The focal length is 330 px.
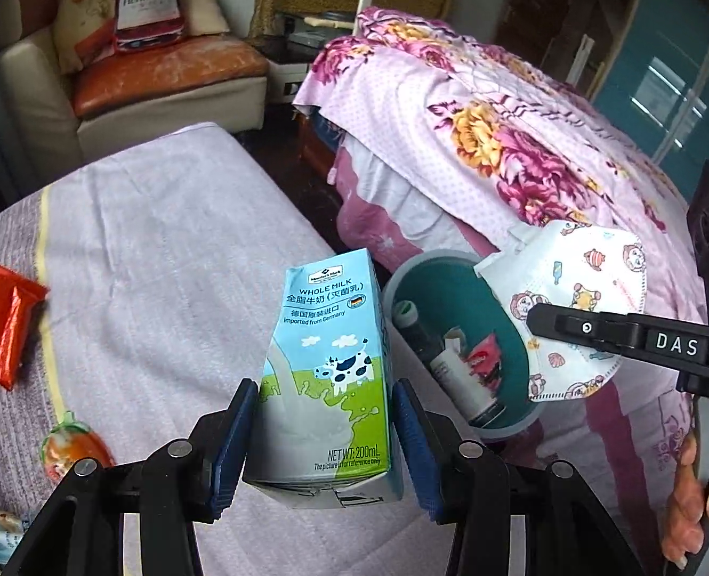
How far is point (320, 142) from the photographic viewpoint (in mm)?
794

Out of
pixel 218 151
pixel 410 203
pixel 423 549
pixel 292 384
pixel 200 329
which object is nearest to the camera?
pixel 292 384

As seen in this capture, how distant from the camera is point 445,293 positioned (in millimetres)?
441

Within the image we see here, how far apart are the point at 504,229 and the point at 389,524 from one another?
1.292ft

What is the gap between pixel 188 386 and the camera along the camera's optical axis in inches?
7.37

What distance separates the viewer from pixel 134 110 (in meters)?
0.693

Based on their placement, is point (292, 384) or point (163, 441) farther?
point (163, 441)

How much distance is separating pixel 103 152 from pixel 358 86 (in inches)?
31.08

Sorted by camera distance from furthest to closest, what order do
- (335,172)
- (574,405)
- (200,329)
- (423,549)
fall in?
(335,172), (574,405), (200,329), (423,549)

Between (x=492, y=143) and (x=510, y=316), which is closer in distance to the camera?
(x=510, y=316)

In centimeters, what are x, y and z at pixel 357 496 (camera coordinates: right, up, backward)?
(0.2, -7.0, -9.4)

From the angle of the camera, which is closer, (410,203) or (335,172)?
(410,203)

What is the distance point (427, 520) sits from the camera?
0.563 ft

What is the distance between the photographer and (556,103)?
66.4 cm

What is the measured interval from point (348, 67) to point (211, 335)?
58.7cm

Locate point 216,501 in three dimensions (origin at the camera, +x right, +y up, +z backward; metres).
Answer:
(-0.031, -0.050, -0.059)

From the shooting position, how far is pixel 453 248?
0.533 metres

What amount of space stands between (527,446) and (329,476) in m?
0.552

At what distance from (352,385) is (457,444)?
0.041 m

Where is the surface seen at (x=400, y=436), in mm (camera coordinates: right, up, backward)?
(16, -48, -99)

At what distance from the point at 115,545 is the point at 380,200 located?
0.639 m

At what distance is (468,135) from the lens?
1.354 feet

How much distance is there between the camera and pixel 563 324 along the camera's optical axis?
0.149 meters
